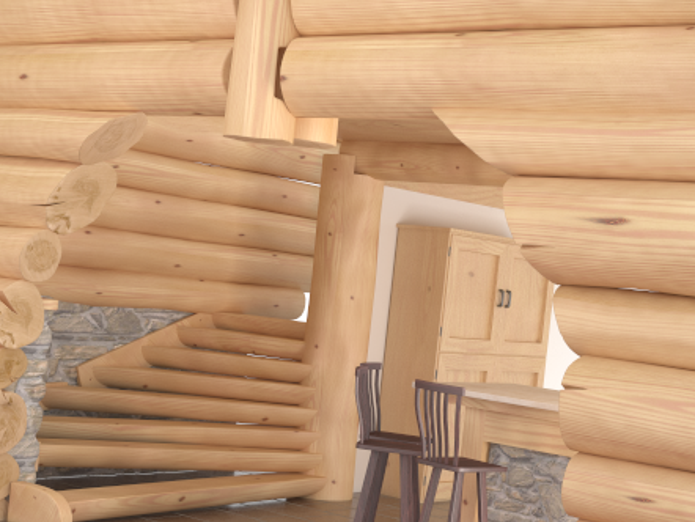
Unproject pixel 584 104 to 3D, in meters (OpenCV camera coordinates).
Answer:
(1.12, -0.74, 6.59)

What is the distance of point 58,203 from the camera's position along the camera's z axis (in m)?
9.20

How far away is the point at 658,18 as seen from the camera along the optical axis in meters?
6.43

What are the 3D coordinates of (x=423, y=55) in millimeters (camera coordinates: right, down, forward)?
(392, -1047, 7140)

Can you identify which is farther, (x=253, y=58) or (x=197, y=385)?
(x=197, y=385)

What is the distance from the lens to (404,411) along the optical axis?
12238 millimetres

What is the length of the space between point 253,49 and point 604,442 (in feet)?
9.91

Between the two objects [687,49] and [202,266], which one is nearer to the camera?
[687,49]

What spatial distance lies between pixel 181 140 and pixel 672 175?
6.35 m

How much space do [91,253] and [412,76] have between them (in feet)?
16.1

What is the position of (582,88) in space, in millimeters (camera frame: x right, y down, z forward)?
(1109, -811, 6548)

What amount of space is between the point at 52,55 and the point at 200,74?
55.7 inches

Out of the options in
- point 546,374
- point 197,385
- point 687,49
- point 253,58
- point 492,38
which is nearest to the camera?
point 687,49

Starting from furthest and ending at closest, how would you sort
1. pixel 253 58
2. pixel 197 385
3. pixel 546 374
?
pixel 546 374
pixel 197 385
pixel 253 58

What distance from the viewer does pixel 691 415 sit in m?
5.99

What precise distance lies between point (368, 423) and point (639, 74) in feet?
11.3

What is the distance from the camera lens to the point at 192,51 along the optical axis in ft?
27.1

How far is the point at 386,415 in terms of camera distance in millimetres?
12372

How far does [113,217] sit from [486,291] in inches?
135

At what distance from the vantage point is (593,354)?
6542mm

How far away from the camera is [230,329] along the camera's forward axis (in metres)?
12.5

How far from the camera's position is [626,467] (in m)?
6.28
